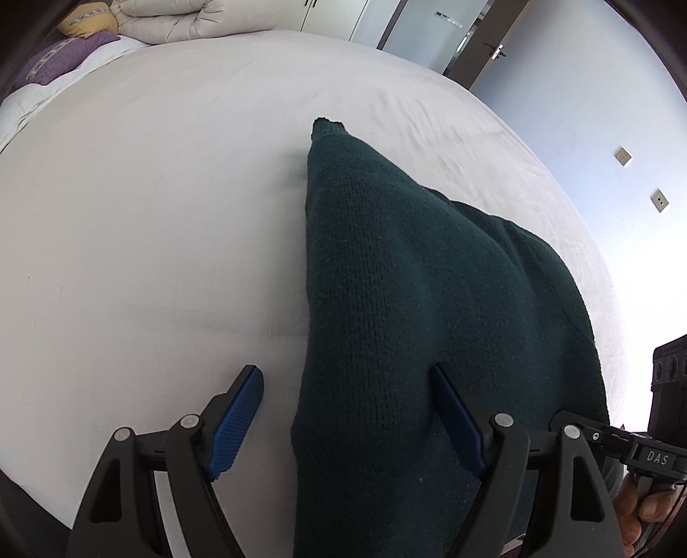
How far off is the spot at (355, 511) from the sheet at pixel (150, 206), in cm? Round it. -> Approx. 20 cm
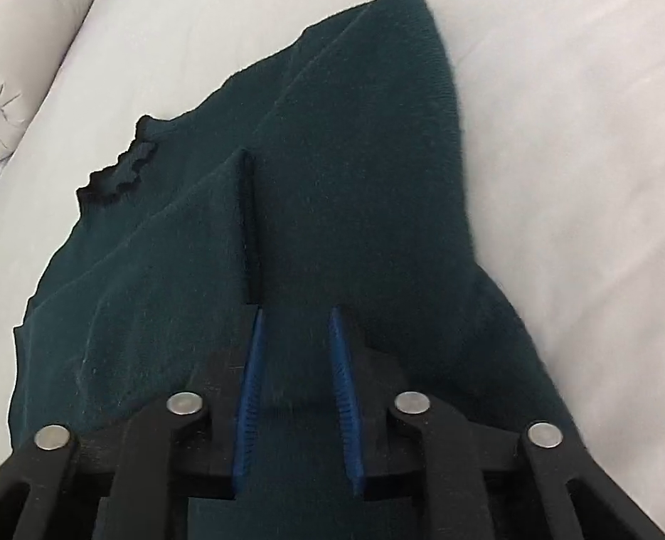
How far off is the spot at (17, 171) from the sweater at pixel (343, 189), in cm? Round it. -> Approx. 88 cm
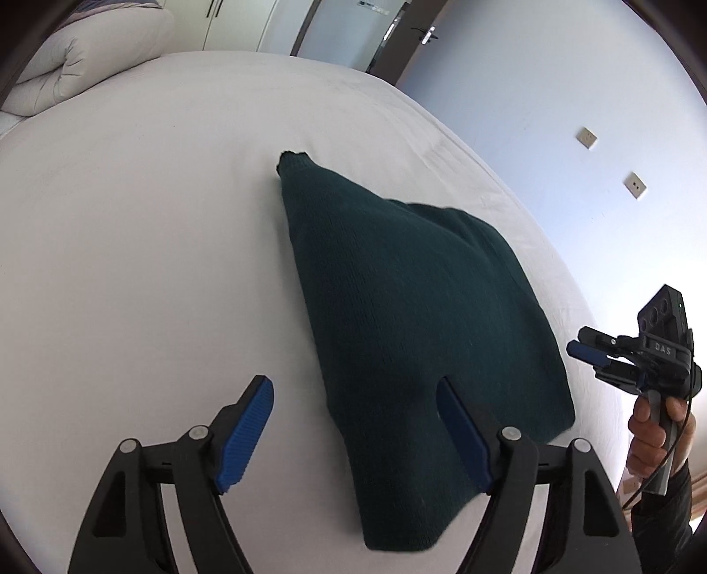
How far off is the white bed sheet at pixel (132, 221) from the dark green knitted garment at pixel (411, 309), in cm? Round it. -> Approx. 23 cm
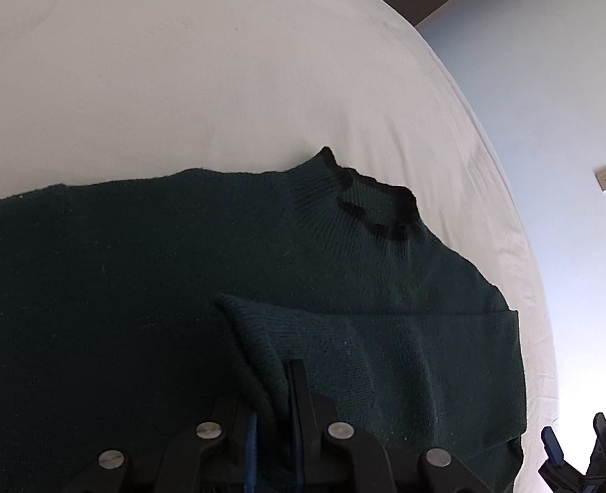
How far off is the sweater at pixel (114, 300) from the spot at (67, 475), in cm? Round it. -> Approx. 7 cm
